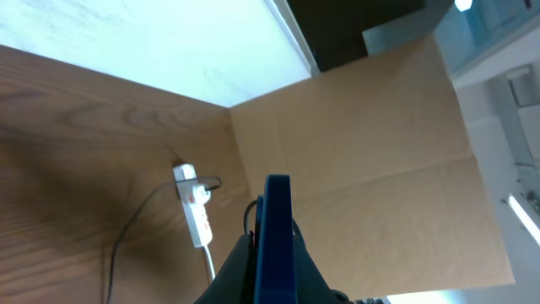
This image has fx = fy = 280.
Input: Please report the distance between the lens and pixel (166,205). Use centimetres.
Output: 62.3 centimetres.
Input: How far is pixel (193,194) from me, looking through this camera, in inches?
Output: 25.5 inches.
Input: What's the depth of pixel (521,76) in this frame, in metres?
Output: 2.626 metres.
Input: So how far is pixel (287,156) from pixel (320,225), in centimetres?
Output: 27.6 centimetres.
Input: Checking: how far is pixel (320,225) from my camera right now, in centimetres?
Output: 99.8 centimetres.
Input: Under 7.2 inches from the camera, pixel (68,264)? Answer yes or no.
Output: No.
